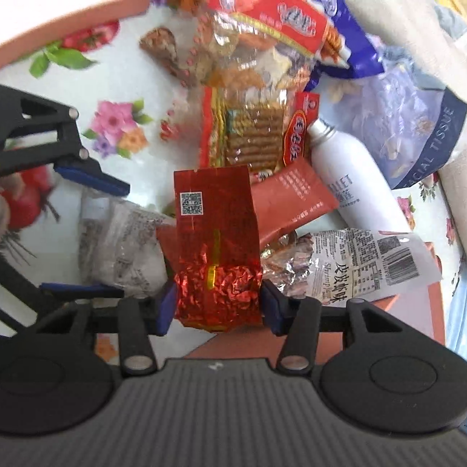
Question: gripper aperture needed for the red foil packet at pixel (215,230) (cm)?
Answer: About 4.3 centimeters.

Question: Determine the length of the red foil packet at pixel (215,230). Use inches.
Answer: About 3.4 inches.

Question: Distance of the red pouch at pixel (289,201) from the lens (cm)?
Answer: About 22.2 centimeters.

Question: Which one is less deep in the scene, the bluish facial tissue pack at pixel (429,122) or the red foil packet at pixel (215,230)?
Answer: The red foil packet.

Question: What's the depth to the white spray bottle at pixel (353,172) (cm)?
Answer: About 21.5 centimeters.

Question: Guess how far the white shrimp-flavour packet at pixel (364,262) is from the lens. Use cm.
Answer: About 18.9 centimeters.

